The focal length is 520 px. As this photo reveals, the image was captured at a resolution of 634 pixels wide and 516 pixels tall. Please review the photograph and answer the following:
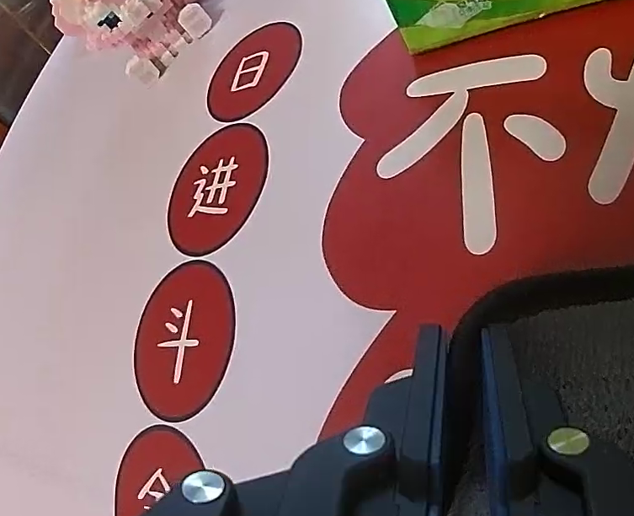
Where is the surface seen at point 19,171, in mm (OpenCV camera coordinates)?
(-237, -58, 354)

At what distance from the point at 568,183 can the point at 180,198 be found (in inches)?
6.59

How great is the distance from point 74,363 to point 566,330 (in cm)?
21.7

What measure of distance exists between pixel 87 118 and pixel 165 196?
13.3 centimetres

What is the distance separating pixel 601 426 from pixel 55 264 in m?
0.276

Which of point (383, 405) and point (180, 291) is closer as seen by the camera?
point (383, 405)

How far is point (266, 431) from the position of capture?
168 mm

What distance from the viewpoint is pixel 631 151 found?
14.1 centimetres

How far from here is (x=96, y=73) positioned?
349 millimetres

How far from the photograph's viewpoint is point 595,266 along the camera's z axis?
135 millimetres

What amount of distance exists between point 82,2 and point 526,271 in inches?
10.71

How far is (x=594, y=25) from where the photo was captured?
0.542 feet

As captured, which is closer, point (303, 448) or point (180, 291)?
point (303, 448)

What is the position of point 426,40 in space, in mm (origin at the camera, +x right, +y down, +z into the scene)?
(41, -86, 189)

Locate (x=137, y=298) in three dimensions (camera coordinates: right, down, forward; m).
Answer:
(-0.082, 0.019, 0.224)

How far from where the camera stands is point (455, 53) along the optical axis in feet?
0.627

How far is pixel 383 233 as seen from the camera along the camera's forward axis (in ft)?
0.574

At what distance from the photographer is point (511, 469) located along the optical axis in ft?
0.214

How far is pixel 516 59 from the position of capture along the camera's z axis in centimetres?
17.6

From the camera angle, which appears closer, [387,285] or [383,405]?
[383,405]

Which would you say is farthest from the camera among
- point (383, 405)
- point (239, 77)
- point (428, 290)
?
point (239, 77)

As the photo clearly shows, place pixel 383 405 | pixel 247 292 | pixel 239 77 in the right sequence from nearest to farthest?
1. pixel 383 405
2. pixel 247 292
3. pixel 239 77

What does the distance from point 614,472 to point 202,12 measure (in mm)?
305
